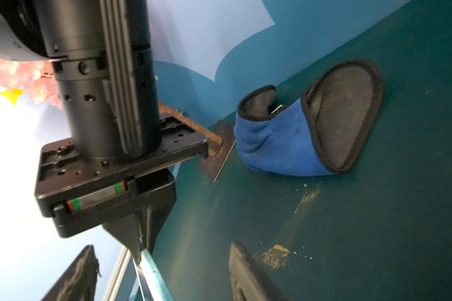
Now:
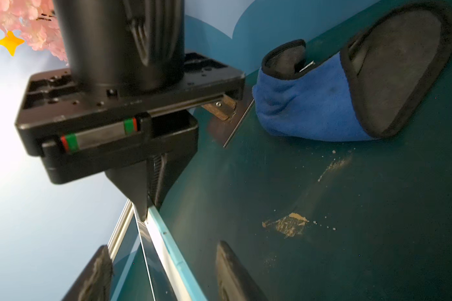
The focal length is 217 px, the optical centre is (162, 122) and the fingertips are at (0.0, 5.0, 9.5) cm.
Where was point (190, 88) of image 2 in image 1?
[164, 154]
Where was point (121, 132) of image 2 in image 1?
[113, 192]
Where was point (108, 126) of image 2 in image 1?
[102, 189]
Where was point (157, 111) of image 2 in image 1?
[140, 173]
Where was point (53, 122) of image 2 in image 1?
[62, 191]
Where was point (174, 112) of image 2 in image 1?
[154, 172]
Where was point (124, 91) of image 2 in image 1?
[114, 161]
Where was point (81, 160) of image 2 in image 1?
[82, 217]
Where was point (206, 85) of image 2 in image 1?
[177, 150]
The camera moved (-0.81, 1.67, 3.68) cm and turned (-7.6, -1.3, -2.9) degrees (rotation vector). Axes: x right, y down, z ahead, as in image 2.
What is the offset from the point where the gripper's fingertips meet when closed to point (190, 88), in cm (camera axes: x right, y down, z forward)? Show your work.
Match in image 1: (164, 154)
Lens distortion: small, but non-square pixels can throw off triangulation
Estimated depth ≈ 8.9 cm
Right of the camera = (x - centre x) · depth / focal length = (190 - 162) · 8.9 / 217 = 1.1 cm
Down from the camera = (y - centre y) · depth / focal length = (88 - 122) · 8.9 / 217 = -1.4 cm
Offset = (right, down, depth) - fingertips = (1.1, -1.4, 8.9) - (0.0, 5.0, 9.5) = (1.1, -6.4, -0.6) cm
If I closed now, would that point be between the fingertips? no
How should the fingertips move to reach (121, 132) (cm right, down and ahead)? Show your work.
Match in image 1: (113, 192)
Lens distortion: small, but non-square pixels can throw off triangulation
Estimated depth ≈ 8.6 cm
Right of the camera = (x - centre x) · depth / focal length = (121 - 162) · 8.6 / 217 = -1.6 cm
Down from the camera = (y - centre y) · depth / focal length = (132 - 122) · 8.6 / 217 = 0.4 cm
Offset = (right, down, depth) - fingertips = (-1.6, 0.4, 8.6) - (0.0, 5.0, 9.5) = (-1.6, -4.6, -0.9) cm
If I closed now, would that point be between the fingertips? no
